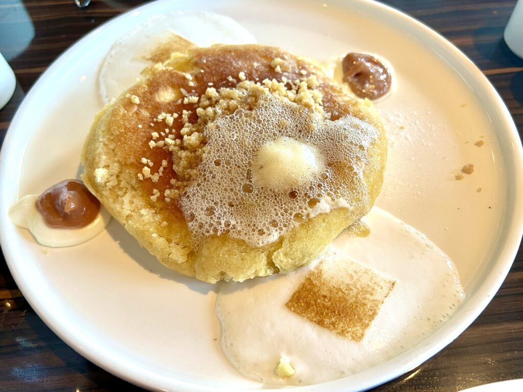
How far does the surface at column 119, row 112 lie from the point of view of this shot in mm? Roughly is fine. 249 millimetres
Next, the distance between the foamy bubble topping at column 265, row 188 and the brown caramel drop at column 68, row 205. Measure in mm. Roughly is fine. 94 millimetres
Straight-line distance, the surface at column 119, row 112 to the surface at column 137, row 160 in mm? Roughly is fine. 27 millimetres
what is distance of the brown caramel drop at column 68, row 205 to the camera
Measure in mm. Roughly is fine. 245 millimetres
Say whether the surface at column 137, row 160 is located less than 600 millimetres from the camera that shot this. Write 1 for yes and 0 for no. 1
